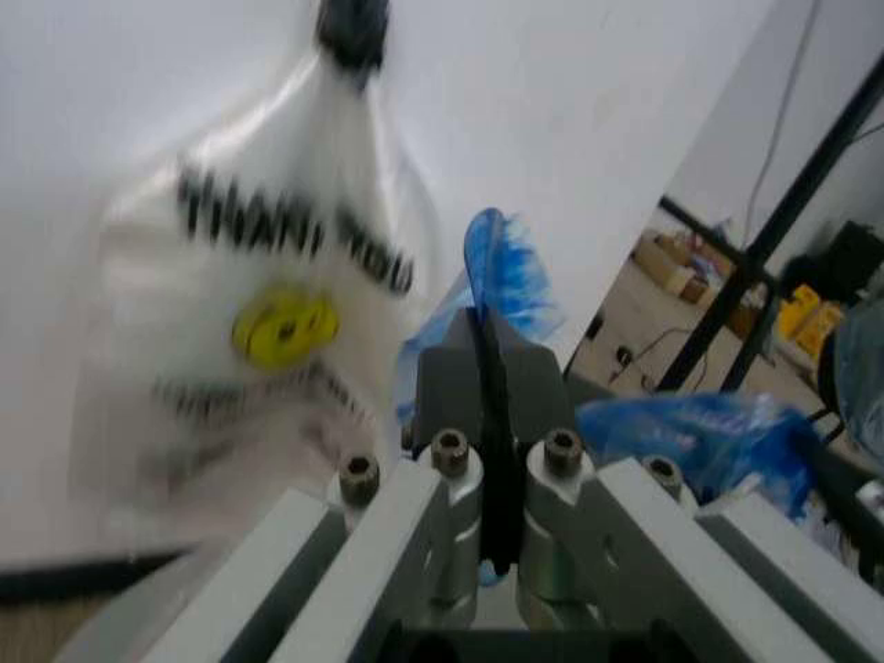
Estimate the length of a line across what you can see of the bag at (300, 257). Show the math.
Actual size ≈ 27.5 cm
Edge pixels: (100, 235), (434, 272)
Apparent size = √((434 − 100)² + (272 − 235)²) = 336 px
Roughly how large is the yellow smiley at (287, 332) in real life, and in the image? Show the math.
Actual size ≈ 6.9 cm
Edge pixels: (262, 292), (303, 356)
Apparent size = √((303 − 262)² + (356 − 292)²) = 76 px
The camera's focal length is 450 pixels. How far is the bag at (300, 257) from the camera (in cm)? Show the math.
Depth = focal length × actual size / apparent size = 450 × 27.5 / 336 = 36.8 cm
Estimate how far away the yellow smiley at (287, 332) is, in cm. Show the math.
Depth = focal length × actual size / apparent size = 450 × 6.9 / 76 = 40.9 cm
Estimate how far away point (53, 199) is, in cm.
32.6
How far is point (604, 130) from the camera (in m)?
0.54
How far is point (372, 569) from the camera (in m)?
0.06
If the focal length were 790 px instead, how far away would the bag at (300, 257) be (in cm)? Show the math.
Depth = focal length × actual size / apparent size = 790 × 27.5 / 336 = 64.7 cm
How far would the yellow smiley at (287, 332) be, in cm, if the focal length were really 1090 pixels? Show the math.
Depth = focal length × actual size / apparent size = 1090 × 6.9 / 76 = 99.0 cm
